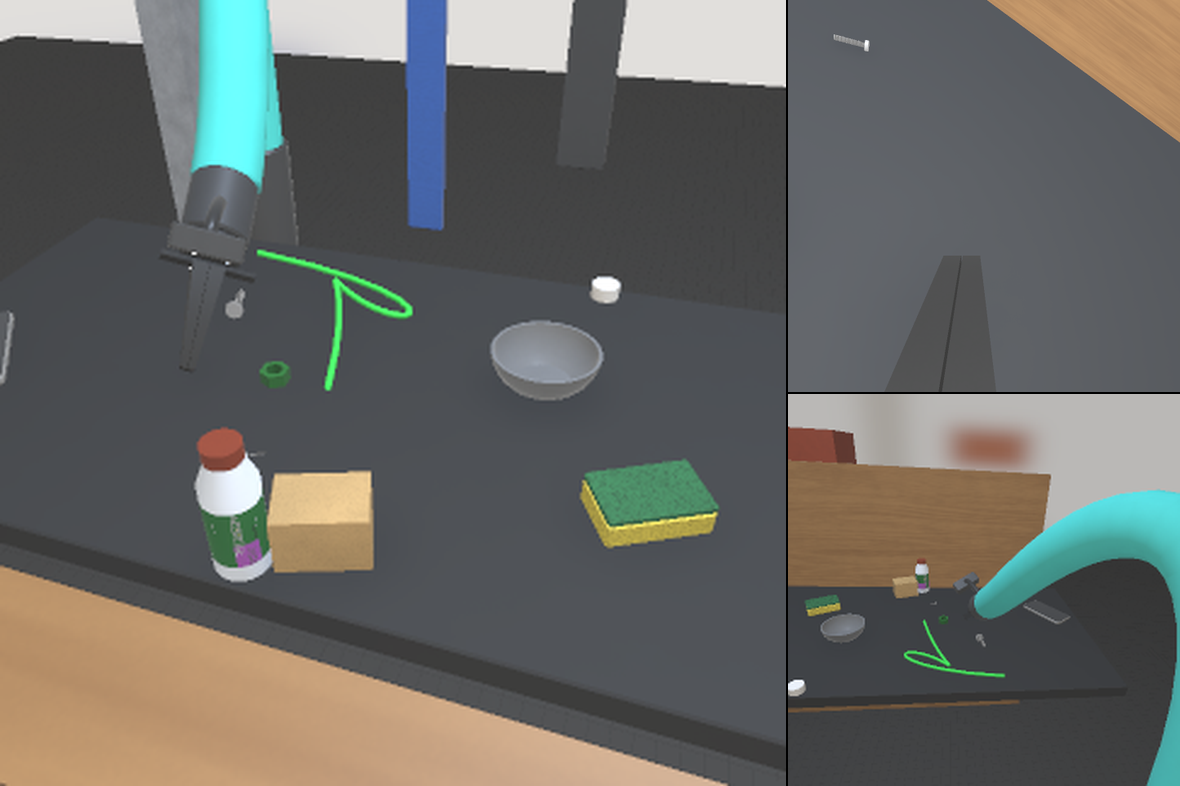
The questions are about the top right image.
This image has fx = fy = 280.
- camera to the bolt at (852, 42) distance pls
A. 15 centimeters
B. 7 centimeters
- A. 15 centimeters
- Would you say the spot at pixel (1007, 251) sits under 5.8 centimeters away from the camera?
A. Yes
B. No
- B. No
- Is the spot at pixel (907, 31) less than 10 centimeters away from where the picture was taken?
A. Yes
B. No
- B. No
- What's the distance to the spot at pixel (1120, 298) from the camera position?
A. 15 centimeters
B. 29 centimeters
- A. 15 centimeters
- how far away is the spot at pixel (1120, 298) from the bolt at (852, 42)
A. 44 centimeters
B. 20 centimeters
C. 198 centimeters
D. 93 centimeters
- B. 20 centimeters
- depth of the spot at pixel (894, 80)
A. 16 centimeters
B. 30 centimeters
- A. 16 centimeters
